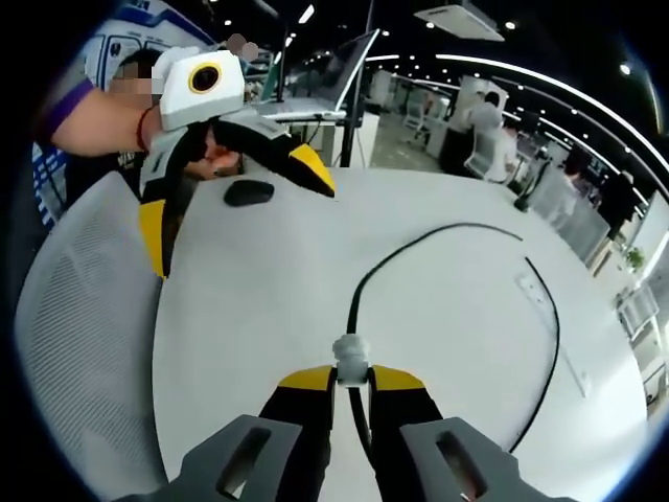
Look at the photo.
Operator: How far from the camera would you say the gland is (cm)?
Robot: Roughly 10.9 cm.
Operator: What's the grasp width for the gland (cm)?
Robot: About 1.7 cm.
